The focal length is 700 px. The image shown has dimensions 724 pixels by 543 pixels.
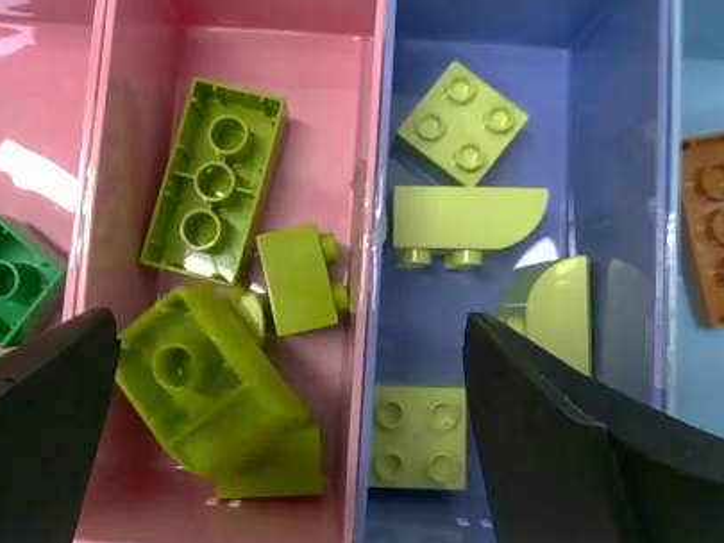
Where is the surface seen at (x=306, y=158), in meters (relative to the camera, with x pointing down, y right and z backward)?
(-0.040, -0.020, -0.246)

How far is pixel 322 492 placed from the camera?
0.215 metres

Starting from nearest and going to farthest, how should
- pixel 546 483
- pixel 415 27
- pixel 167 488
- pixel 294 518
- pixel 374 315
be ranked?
pixel 546 483, pixel 374 315, pixel 294 518, pixel 167 488, pixel 415 27

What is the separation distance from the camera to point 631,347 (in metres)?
0.194

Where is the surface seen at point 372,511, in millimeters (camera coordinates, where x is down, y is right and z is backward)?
(72, 3, -215)

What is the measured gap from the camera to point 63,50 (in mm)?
244

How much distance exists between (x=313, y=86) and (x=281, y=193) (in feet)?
0.133

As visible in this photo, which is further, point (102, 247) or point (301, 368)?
point (301, 368)

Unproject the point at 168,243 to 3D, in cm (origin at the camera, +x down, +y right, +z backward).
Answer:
(-0.9, -6.3, -22.4)

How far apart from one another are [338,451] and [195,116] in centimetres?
11.8

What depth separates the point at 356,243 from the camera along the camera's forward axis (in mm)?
213

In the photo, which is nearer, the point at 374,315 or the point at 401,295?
the point at 374,315

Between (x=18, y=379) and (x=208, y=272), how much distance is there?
12.3cm

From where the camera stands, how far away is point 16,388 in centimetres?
10.0

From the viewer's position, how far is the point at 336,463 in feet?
0.739

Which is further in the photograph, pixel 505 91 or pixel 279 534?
pixel 505 91

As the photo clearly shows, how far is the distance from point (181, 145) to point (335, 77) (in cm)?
6.2

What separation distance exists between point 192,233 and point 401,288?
74mm

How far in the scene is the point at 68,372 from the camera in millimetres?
120

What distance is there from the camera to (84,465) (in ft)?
0.427

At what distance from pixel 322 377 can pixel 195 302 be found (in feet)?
0.239

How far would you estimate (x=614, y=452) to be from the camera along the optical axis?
0.261 feet

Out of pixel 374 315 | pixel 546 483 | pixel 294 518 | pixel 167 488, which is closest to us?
pixel 546 483
